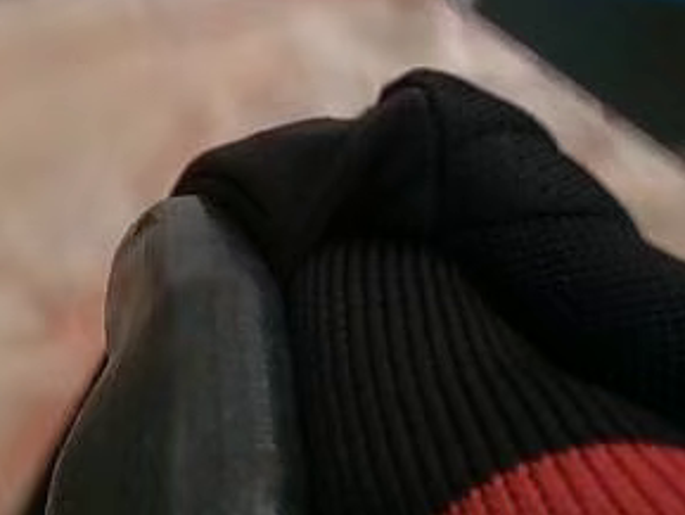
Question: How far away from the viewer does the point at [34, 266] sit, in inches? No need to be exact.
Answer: Roughly 14 in from the viewpoint.

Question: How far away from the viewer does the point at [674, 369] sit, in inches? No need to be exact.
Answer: Roughly 3 in from the viewpoint.

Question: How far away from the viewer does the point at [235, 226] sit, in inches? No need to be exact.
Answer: Roughly 3 in from the viewpoint.

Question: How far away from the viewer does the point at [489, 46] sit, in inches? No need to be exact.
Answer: Roughly 20 in from the viewpoint.

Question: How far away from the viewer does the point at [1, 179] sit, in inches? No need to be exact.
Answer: Roughly 16 in from the viewpoint.

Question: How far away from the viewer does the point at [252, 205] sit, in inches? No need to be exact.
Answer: Roughly 3 in from the viewpoint.

